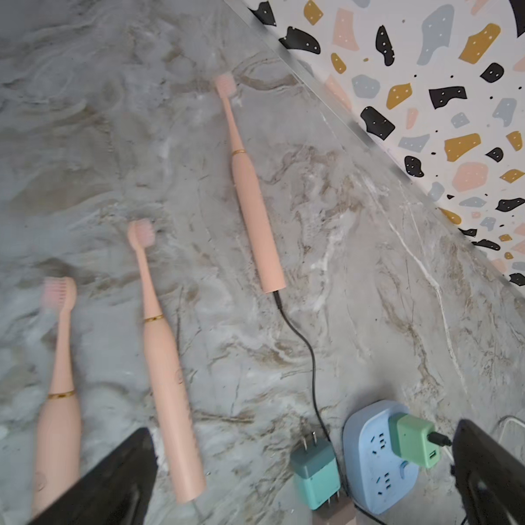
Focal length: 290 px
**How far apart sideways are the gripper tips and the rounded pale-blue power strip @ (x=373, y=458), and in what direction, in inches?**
3.2 in right.

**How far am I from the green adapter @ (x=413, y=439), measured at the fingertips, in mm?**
279 mm.

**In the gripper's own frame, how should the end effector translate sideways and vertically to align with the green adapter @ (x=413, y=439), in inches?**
4.8 in right / 8.1 in down.

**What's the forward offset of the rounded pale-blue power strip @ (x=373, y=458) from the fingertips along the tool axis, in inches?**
5.6 in.

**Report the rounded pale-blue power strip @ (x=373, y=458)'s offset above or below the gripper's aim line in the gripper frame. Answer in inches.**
9.1 in down.

